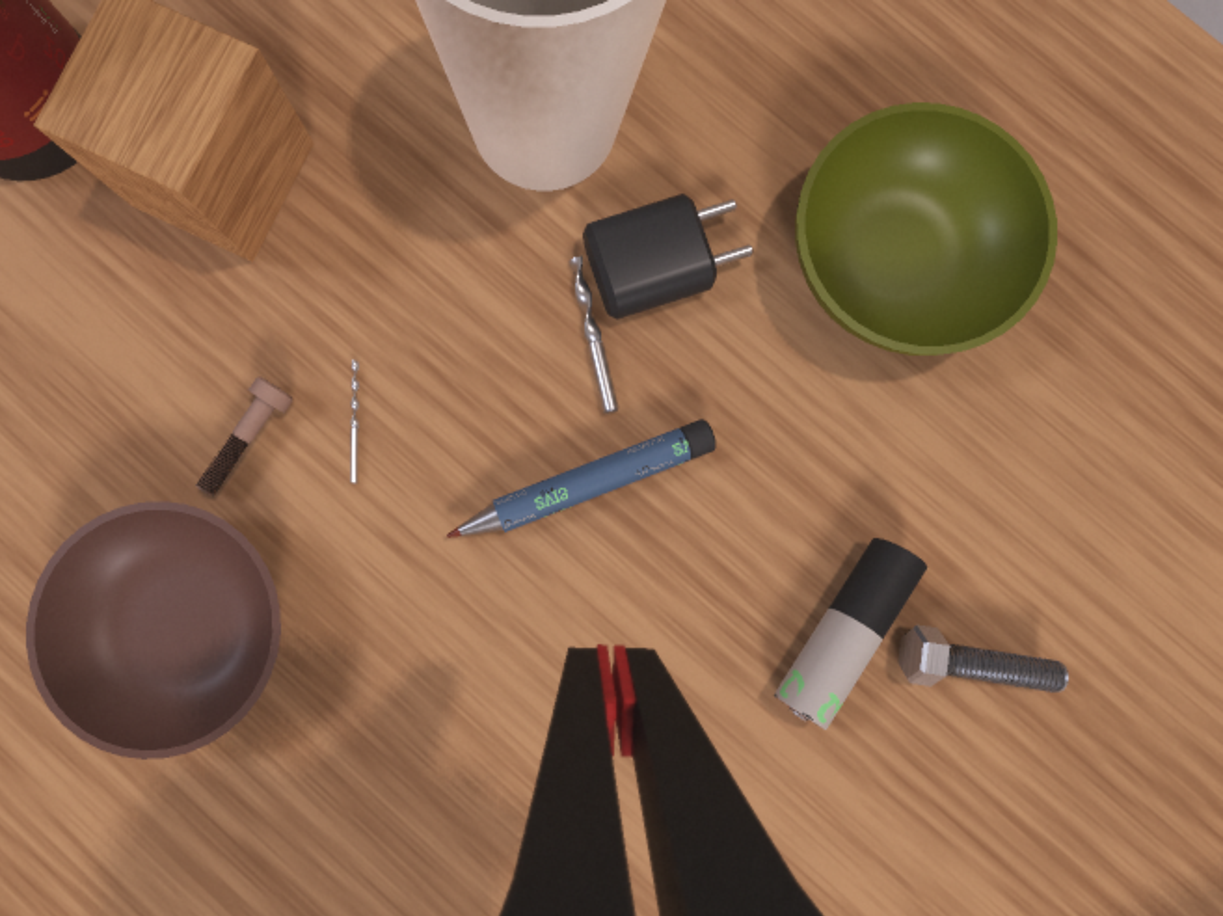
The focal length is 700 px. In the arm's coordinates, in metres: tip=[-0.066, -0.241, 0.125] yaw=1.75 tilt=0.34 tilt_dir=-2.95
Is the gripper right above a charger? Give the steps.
Charger: at (656, 254)
Spot straight below the gripper: (577, 602)
Error right in the image ≈ 0.028 m
Error up in the image ≈ 0.130 m
Image right, in the arm's axes = (cos(yaw), sin(yaw)) = (cos(1.75), sin(1.75)) = (-0.178, 0.984)
Image up, in the arm's axes = (-sin(yaw), cos(yaw)) = (-0.984, -0.178)
Move = error right × image right + error up × image up = 0.028 × (-0.178, 0.984) + 0.130 × (-0.984, -0.178) = (-0.133, 0.004) m
Target = tip + move = (-0.066, -0.241) + (-0.133, 0.004) = (-0.199, -0.237) m
Distance to move = √((-0.133)² + 0.004²) = 0.133 m
Lined up (within 0.02 m)? 0.133 ≥ 0.02, so no
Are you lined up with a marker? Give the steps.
Marker: at (592, 479)
Spot straight below the gripper: (577, 602)
Error right in the image ≈ 0.005 m
Error up in the image ≈ 0.047 m
Image right, in the arm's axes = (cos(yaw), sin(yaw)) = (cos(1.75), sin(1.75)) = (-0.178, 0.984)
Image up, in the arm's axes = (-sin(yaw), cos(yaw)) = (-0.984, -0.178)
Move = error right × image right + error up × image up = 0.005 × (-0.178, 0.984) + 0.047 × (-0.984, -0.178) = (-0.047, -0.003) m
Target = tip + move = (-0.066, -0.241) + (-0.047, -0.003) = (-0.113, -0.244) m
Distance to move = √((-0.047)² + (-0.003)²) = 0.047 m
Lined up (within 0.02 m)? 0.047 ≥ 0.02, so no
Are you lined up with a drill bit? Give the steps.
Drill bit: at (594, 341)
Spot straight below the gripper: (577, 602)
Error right in the image ≈ 0.006 m
Error up in the image ≈ 0.101 m
Image right, in the arm's axes = (cos(yaw), sin(yaw)) = (cos(1.75), sin(1.75)) = (-0.178, 0.984)
Image up, in the arm's axes = (-sin(yaw), cos(yaw)) = (-0.984, -0.178)
Move = error right × image right + error up × image up = 0.006 × (-0.178, 0.984) + 0.101 × (-0.984, -0.178) = (-0.100, -0.012) m
Target = tip + move = (-0.066, -0.241) + (-0.100, -0.012) = (-0.166, -0.253) m
Distance to move = √((-0.100)² + (-0.012)²) = 0.101 m
Lined up (within 0.02 m)? 0.101 ≥ 0.02, so no
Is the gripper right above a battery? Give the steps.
Battery: at (851, 632)
Spot straight below the gripper: (577, 602)
Error right in the image ≈ 0.097 m
Error up in the image ≈ -0.007 m
Image right, in the arm's axes = (cos(yaw), sin(yaw)) = (cos(1.75), sin(1.75)) = (-0.178, 0.984)
Image up, in the arm's axes = (-sin(yaw), cos(yaw)) = (-0.984, -0.178)
Move = error right × image right + error up × image up = 0.097 × (-0.178, 0.984) + (-0.007) × (-0.984, -0.178) = (-0.010, 0.097) m
Target = tip + move = (-0.066, -0.241) + (-0.010, 0.097) = (-0.076, -0.144) m
Distance to move = √((-0.010)² + 0.097²) = 0.098 m
Lined up (within 0.02 m)? 0.098 ≥ 0.02, so no
